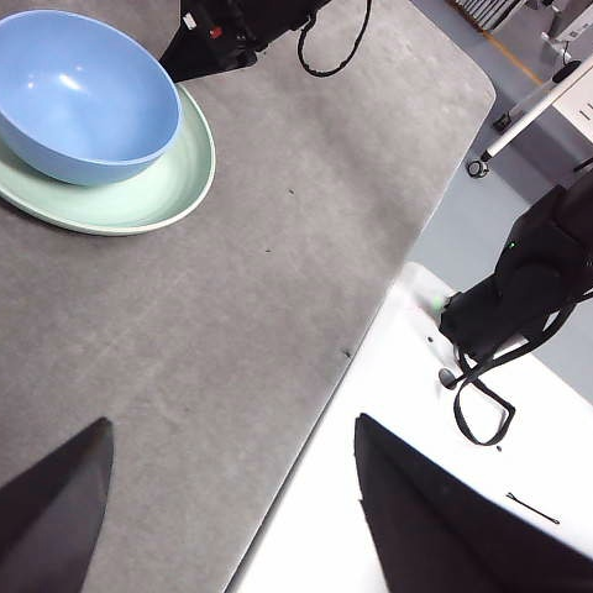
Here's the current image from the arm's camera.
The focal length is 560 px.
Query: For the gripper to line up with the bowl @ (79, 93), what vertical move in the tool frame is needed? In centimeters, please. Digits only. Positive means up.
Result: +6.6
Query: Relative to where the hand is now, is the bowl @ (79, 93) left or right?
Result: left
